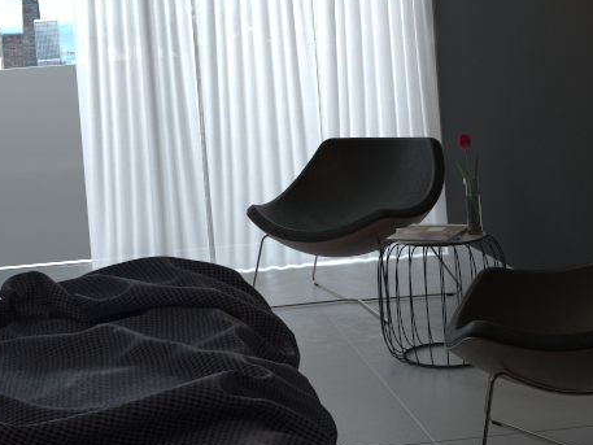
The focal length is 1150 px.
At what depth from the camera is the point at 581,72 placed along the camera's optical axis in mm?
4198

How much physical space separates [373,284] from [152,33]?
1.65 metres

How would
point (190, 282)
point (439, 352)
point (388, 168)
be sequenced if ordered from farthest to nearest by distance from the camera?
point (388, 168) > point (439, 352) > point (190, 282)

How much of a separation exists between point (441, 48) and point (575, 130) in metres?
1.64

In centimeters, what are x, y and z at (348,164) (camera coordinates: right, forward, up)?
(24, 540, 28)

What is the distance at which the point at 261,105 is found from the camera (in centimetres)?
586

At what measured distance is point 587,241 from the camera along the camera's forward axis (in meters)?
4.34

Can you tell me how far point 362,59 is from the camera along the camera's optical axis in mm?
5869

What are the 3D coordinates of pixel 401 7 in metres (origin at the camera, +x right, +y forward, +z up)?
(0.54, 5.90, 1.11)

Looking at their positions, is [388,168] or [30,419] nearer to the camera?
[30,419]

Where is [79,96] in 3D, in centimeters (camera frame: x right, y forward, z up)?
(-109, 566, 63)

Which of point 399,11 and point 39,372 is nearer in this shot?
point 39,372

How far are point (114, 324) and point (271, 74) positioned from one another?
136 inches

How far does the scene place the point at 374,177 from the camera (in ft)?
17.5

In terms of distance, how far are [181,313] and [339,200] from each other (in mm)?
2836

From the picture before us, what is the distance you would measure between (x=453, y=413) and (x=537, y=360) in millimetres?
889

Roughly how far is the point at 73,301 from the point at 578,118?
2.30 m

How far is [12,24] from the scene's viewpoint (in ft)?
18.6

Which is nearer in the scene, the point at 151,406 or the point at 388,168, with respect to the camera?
the point at 151,406

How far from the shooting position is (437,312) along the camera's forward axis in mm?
4878

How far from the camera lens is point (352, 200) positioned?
5.32 metres

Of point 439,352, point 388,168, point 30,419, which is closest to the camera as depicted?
point 30,419

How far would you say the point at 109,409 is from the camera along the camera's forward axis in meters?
1.90
